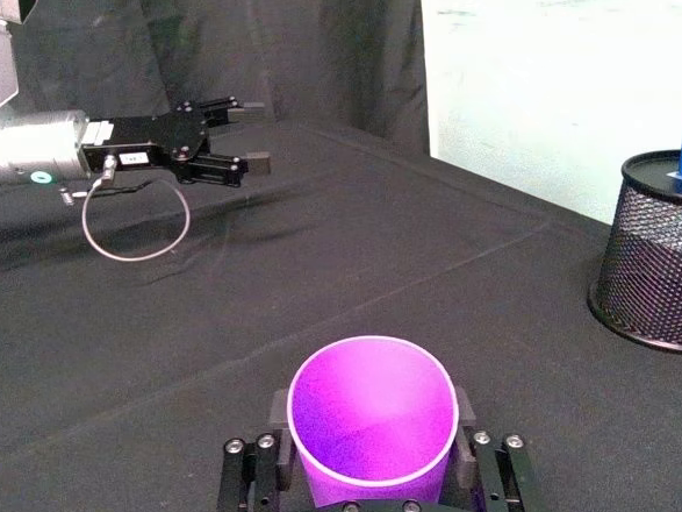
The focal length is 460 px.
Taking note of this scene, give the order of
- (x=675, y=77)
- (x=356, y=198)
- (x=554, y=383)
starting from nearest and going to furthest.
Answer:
1. (x=554, y=383)
2. (x=356, y=198)
3. (x=675, y=77)

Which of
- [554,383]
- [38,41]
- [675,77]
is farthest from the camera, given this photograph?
[38,41]

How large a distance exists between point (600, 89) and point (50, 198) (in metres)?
0.78

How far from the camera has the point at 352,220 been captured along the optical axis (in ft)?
1.55

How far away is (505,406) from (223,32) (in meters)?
0.74

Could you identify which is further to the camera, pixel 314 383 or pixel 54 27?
pixel 54 27

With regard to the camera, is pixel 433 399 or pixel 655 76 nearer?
pixel 433 399

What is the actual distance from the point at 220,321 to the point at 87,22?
58.4cm

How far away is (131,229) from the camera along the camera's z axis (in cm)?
49.5

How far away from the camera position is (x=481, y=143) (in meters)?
0.92

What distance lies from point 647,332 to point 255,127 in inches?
28.06

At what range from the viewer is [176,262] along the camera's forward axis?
42.6cm

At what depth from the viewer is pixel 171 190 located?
0.59 m

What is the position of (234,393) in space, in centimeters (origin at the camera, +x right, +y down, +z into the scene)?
(-6.6, 8.5, 27.9)

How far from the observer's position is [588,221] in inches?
16.41

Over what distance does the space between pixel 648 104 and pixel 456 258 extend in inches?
16.74

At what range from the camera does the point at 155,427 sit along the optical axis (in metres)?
0.26

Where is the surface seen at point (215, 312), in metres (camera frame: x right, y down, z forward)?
(-0.097, 0.044, 0.354)

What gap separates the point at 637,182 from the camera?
0.26 m

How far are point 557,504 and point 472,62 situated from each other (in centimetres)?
83.6

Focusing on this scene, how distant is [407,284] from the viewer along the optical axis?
1.200ft

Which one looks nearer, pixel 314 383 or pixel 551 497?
pixel 314 383

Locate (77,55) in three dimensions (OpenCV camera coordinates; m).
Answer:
(-0.396, -0.302, 0.679)
